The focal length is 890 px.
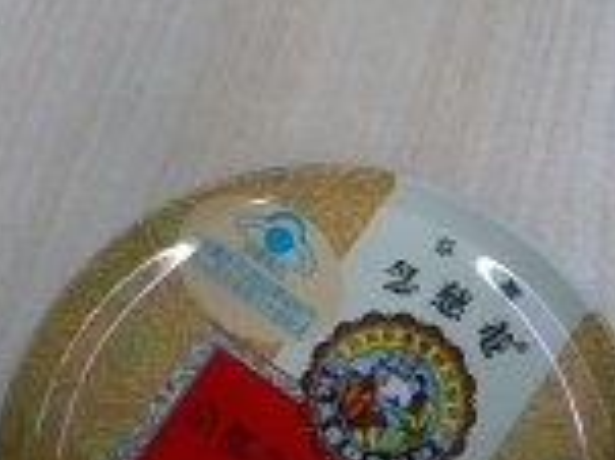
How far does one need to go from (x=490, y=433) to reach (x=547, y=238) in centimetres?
3.9

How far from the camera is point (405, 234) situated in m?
0.098

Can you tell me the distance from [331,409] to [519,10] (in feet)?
0.228

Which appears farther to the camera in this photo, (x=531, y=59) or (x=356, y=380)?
(x=531, y=59)

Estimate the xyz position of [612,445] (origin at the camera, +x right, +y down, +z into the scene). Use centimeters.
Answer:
(3.2, 2.3, 9.4)

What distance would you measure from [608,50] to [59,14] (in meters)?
0.078

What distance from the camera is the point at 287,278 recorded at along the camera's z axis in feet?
0.313

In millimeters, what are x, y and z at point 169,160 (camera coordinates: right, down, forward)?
(-19, -9, 123)

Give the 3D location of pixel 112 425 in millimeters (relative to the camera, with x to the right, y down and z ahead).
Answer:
(-21, 21, 90)

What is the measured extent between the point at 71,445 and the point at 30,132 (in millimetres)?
50

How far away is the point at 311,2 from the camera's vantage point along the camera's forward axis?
0.130m

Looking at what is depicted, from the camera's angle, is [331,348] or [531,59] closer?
[331,348]

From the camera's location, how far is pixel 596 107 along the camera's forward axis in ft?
0.425

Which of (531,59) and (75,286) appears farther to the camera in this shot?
(531,59)

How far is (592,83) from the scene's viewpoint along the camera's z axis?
0.130 m

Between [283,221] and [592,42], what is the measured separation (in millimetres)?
61

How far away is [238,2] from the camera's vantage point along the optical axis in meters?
0.129

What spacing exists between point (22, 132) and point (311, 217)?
0.159ft

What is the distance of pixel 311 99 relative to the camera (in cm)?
12.6

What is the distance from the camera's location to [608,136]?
5.07 inches

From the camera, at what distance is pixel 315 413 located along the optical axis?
0.303ft
